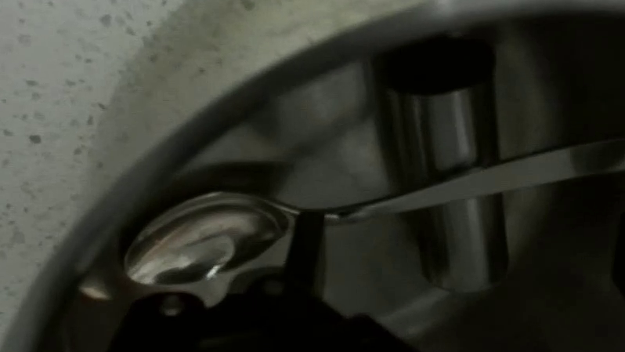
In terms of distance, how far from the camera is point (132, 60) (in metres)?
0.17

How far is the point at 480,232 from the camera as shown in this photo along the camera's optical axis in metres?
0.18

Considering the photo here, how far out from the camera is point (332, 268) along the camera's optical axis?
0.21m

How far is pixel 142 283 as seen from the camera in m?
0.18

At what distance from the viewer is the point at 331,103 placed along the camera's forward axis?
0.18 m

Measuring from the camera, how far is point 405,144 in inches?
6.71

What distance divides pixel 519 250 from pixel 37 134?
174 millimetres

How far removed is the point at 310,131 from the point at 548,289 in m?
0.11

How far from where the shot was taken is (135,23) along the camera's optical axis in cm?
16.4

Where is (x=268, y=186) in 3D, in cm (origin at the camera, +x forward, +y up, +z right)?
(19.3, -0.4, -1.4)

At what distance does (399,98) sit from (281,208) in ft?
0.18

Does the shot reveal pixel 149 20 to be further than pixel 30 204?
No

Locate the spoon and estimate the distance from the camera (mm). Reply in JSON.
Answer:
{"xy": [507, 176], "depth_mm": 163}

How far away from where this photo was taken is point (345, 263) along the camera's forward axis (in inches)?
8.46

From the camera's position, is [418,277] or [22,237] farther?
[418,277]

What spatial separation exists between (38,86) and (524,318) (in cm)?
18.7

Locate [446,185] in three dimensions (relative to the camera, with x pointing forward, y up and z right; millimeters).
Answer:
(166, -3, 40)

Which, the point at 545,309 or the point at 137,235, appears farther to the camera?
the point at 545,309
